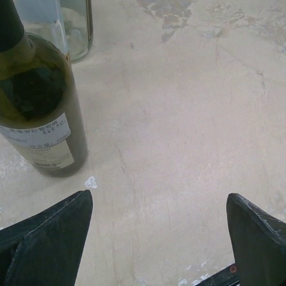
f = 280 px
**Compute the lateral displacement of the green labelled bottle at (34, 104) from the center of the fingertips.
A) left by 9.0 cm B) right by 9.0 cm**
A

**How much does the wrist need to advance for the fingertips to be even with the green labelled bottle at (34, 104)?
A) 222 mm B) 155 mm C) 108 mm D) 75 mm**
D

